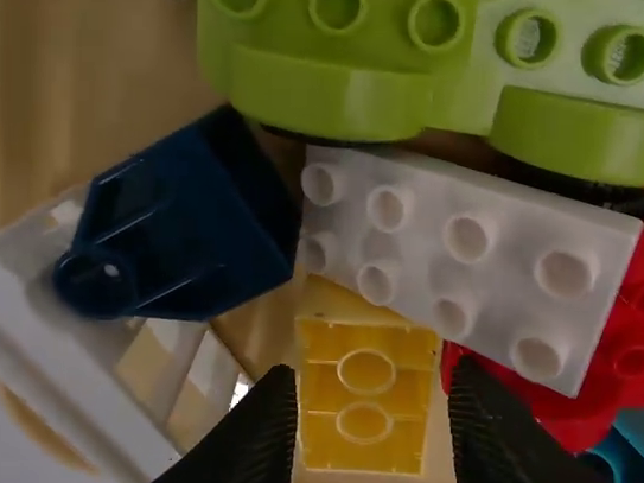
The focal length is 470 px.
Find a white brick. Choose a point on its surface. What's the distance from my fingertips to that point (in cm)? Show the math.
Where the fingertips would meet: pixel (374, 386), depth: about 9.5 cm
White brick: pixel (457, 243), depth: about 8.2 cm
Ahead = object depth - fingertip depth = 8.2 - 9.5 = -1.3 cm
Right of the fingertips: about 1.5 cm
Down from the fingertips: about -3.0 cm
Total distance = sqrt(ahead^2 + right^2 + down^2) = sqrt((-1.3)^2 + 1.5^2 + (-3.0)^2) = 3.6 cm
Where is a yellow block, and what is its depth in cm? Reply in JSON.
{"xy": [365, 398], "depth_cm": 10.4}
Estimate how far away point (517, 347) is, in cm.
8.1
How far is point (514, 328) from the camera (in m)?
0.08
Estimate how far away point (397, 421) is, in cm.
10.8
